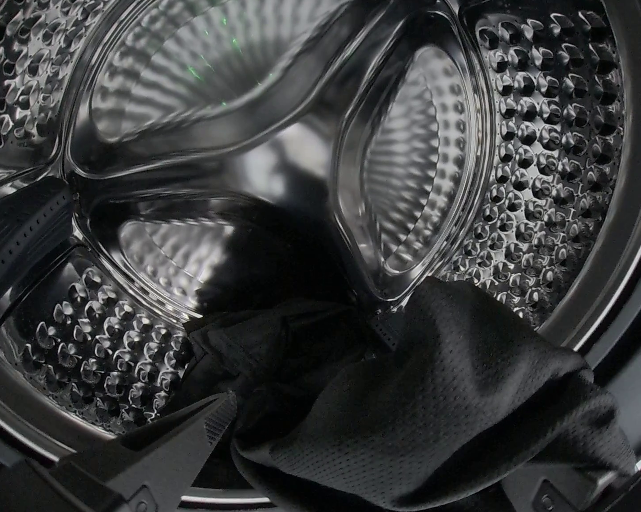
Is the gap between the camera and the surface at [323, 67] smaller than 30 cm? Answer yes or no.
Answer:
Yes.
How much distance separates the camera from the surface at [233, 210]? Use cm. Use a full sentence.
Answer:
The surface at [233, 210] has a depth from the camera of 22.1 cm.
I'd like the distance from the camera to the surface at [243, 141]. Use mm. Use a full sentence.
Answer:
The range from the camera to the surface at [243, 141] is 181 mm.
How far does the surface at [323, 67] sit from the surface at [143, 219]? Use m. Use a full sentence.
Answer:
The straight-line distance between the surface at [143, 219] and the surface at [323, 67] is 0.230 m.
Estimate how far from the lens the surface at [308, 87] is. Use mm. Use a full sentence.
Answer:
The surface at [308, 87] is at a depth of 169 mm.
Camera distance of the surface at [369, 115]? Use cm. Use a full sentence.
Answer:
Relative to the camera, the surface at [369, 115] sits at a depth of 19.5 cm.
